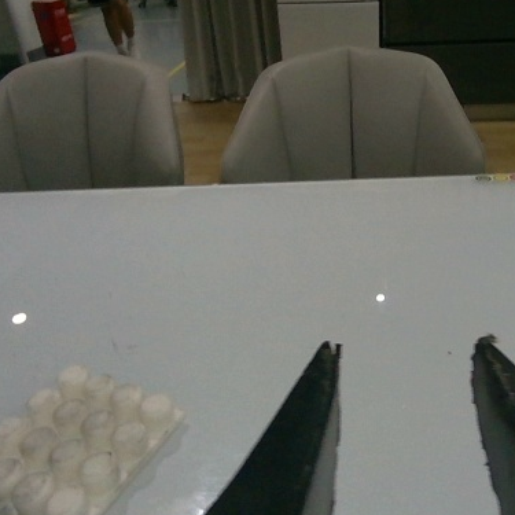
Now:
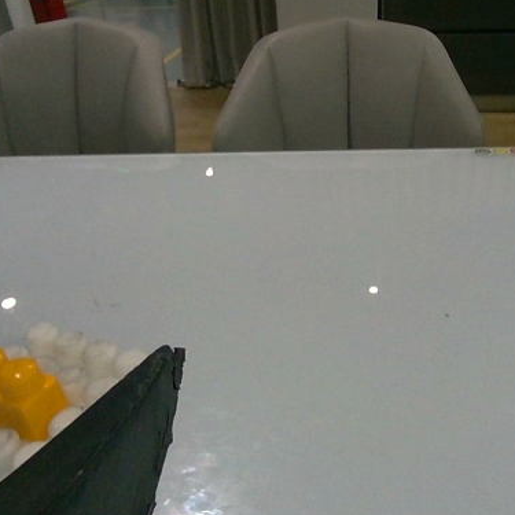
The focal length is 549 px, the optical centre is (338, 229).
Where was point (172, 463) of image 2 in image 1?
[191, 508]
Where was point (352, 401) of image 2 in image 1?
[360, 441]
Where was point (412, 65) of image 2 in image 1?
[413, 92]
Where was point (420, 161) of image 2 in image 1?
[423, 188]
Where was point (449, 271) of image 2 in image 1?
[452, 305]
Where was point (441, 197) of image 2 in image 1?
[443, 226]
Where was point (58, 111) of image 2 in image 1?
[70, 143]
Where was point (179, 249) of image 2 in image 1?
[192, 286]
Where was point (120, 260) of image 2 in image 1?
[136, 298]
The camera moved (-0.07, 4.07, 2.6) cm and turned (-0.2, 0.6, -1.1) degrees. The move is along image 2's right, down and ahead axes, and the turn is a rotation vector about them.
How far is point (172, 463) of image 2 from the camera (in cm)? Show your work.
Same point in image 1: (191, 508)
Lens distortion: small
Corrected for the turn = (191, 508) rotated by (0.2, -0.6, 1.1) degrees = (180, 503)
Parallax in y = 503 - 463 = 40 px
Pixels from centre = 503 - 229 = 274 px
Depth = (focal length * move down - pixels from centre * move ahead) / parallax = (549 * 4.07 - 274 * 2.6) / 40 = (2234.43 - 712.4) / 40 = 1522.03 / 40 = 38.1 cm
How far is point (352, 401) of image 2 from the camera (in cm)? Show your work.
Same point in image 1: (360, 441)
Lens distortion: small
Corrected for the turn = (360, 441) rotated by (0.2, -0.6, 1.1) degrees = (350, 439)
Parallax in y = 439 - 401 = 38 px
Pixels from centre = 439 - 229 = 210 px
Depth = (focal length * move down - pixels from centre * move ahead) / parallax = (549 * 4.07 - 210 * 2.6) / 38 = (2234.43 - 546) / 38 = 1688.43 / 38 = 44.4 cm
